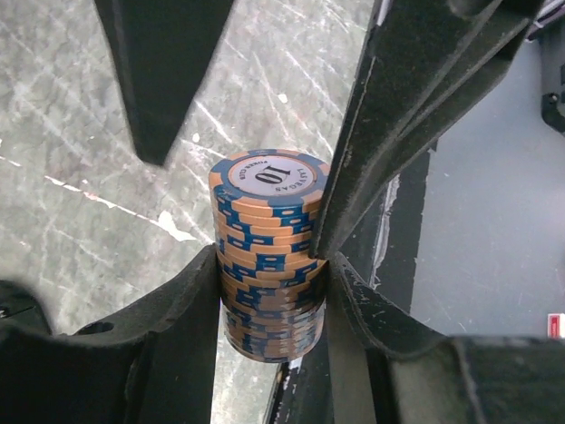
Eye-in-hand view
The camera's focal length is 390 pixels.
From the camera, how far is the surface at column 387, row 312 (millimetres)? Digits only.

86

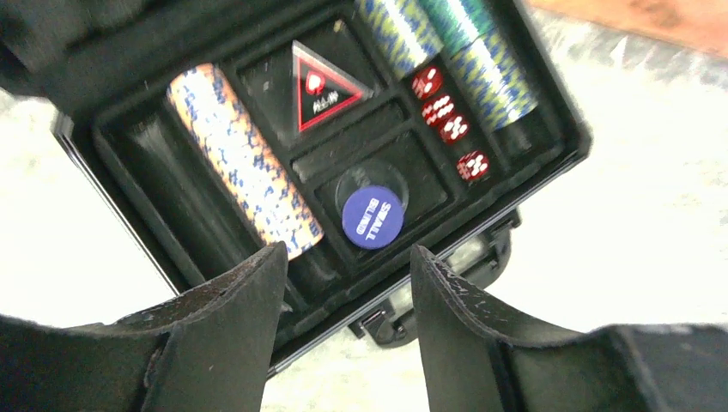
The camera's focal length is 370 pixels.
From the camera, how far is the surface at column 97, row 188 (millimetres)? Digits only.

223

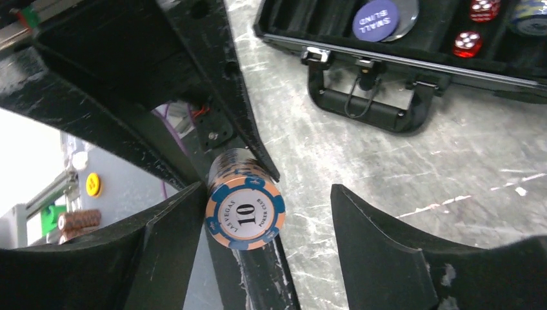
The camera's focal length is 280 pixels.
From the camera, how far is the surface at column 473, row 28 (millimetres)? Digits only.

260

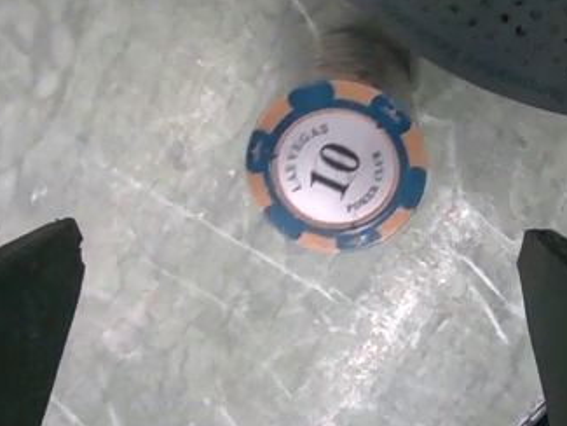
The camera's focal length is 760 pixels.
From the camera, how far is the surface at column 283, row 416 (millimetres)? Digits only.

275

